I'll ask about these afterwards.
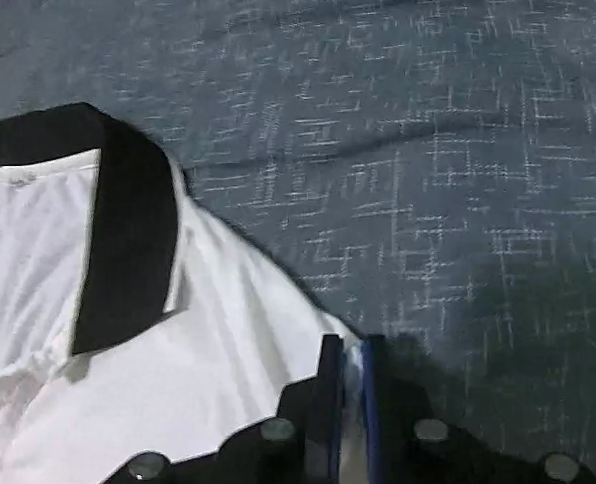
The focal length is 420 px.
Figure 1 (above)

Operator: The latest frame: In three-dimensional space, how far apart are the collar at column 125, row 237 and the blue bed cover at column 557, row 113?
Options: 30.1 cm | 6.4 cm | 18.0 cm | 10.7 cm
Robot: 18.0 cm
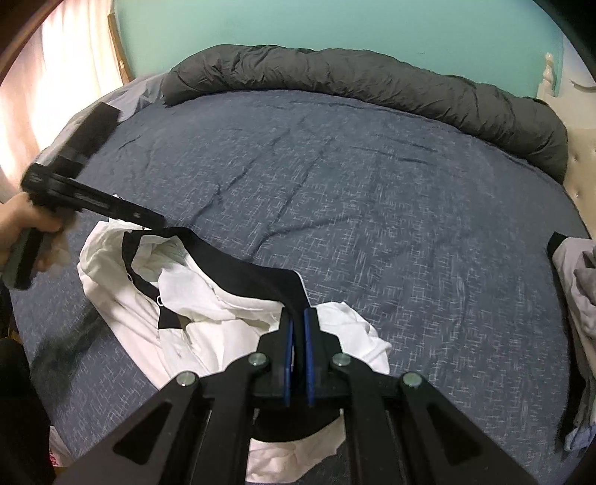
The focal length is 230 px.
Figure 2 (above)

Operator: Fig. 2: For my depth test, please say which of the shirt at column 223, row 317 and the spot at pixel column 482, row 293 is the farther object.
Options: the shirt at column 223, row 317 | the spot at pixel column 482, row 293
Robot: the spot at pixel column 482, row 293
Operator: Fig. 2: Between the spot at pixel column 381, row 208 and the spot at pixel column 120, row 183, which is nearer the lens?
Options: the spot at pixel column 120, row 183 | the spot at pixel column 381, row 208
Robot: the spot at pixel column 381, row 208
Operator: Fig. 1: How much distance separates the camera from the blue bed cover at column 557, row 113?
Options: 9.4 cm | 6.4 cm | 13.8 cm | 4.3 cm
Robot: 13.8 cm
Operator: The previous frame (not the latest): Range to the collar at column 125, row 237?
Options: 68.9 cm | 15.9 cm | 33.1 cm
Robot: 15.9 cm
